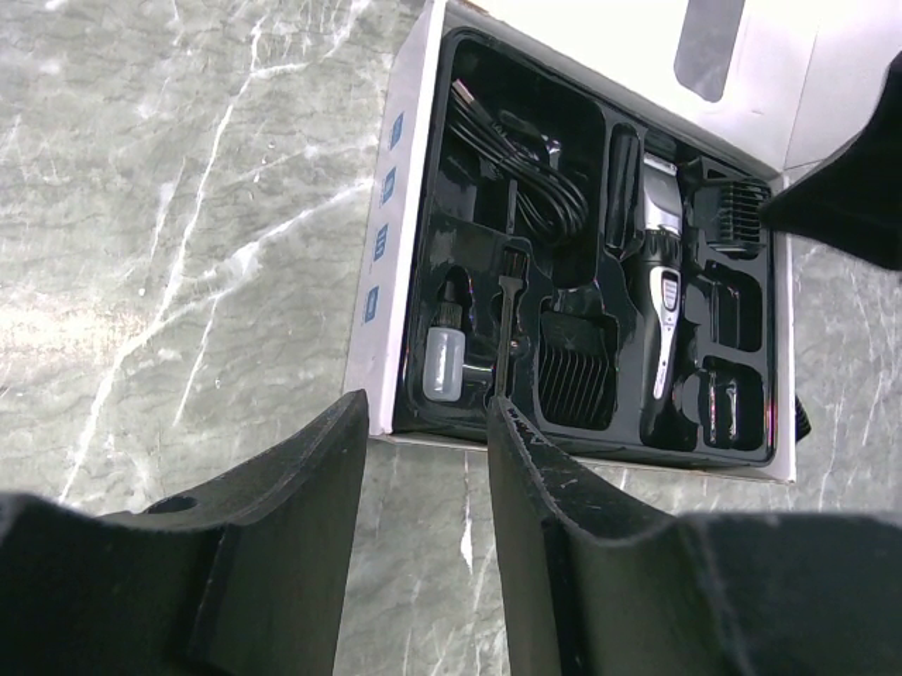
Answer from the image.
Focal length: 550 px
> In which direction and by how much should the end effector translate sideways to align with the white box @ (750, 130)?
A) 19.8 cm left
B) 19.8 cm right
B
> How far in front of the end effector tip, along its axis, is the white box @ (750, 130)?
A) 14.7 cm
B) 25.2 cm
B
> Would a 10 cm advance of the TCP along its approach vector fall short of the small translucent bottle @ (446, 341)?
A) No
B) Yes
A
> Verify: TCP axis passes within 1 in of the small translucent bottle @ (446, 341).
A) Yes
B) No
B
